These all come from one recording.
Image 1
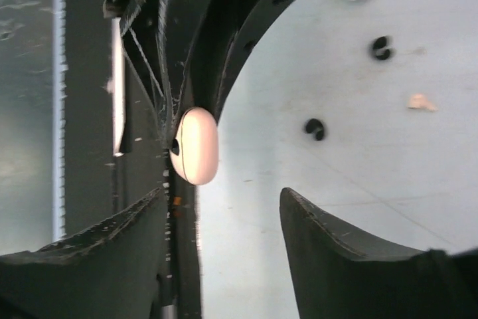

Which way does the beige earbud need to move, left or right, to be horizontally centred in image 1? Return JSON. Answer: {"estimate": "left"}
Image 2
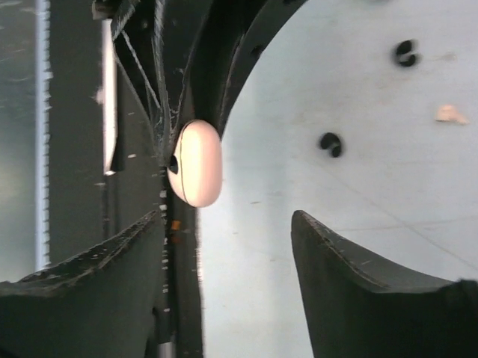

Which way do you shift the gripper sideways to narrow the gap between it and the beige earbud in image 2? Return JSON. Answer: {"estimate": "right"}
